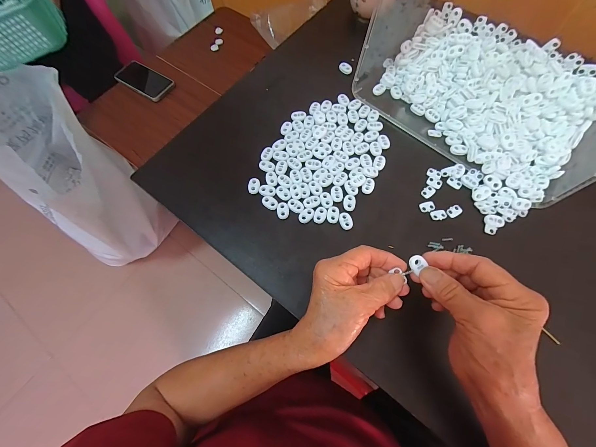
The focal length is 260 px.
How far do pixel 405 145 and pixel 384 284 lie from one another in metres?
0.22

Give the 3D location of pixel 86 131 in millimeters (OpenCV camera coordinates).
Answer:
(-528, -228, 641)

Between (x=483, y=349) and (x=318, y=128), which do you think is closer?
(x=483, y=349)

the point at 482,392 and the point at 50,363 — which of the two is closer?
the point at 482,392

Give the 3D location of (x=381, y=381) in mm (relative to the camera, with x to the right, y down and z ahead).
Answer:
(89, 167, 271)

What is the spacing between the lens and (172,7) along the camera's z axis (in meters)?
0.96

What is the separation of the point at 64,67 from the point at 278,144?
0.88 meters

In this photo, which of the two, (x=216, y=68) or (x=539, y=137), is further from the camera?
(x=216, y=68)

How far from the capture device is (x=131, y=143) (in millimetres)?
635

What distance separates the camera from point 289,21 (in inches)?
20.89

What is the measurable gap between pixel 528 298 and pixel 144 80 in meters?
1.42

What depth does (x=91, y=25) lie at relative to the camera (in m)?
0.89

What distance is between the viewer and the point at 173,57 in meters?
0.75

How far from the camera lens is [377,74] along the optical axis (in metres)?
0.40

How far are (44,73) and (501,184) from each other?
3.258 ft

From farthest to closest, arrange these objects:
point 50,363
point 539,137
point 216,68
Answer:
point 50,363 > point 216,68 > point 539,137

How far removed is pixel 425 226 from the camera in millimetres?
324

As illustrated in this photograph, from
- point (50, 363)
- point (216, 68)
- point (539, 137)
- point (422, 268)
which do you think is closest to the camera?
point (422, 268)

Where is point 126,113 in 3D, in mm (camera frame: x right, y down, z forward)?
(-452, -290, 678)

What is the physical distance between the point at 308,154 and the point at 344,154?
50 millimetres

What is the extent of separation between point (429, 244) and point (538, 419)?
6.90 inches

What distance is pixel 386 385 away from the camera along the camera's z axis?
0.27m

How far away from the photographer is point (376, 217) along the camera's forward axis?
330 millimetres
